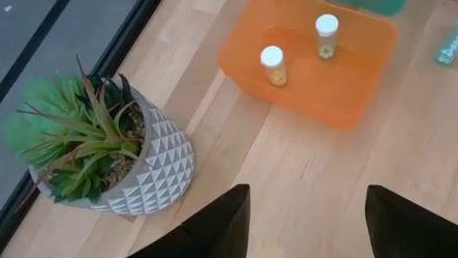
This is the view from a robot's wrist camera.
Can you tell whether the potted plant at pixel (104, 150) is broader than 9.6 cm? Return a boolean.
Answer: true
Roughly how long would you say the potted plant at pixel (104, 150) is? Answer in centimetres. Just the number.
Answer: 18.4
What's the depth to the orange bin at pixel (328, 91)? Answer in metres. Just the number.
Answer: 0.441
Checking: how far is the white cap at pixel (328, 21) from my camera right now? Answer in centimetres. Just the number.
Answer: 39.7
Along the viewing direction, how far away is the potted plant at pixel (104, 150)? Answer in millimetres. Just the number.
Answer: 294
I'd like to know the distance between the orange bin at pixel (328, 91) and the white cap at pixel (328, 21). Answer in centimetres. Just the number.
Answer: 8.8
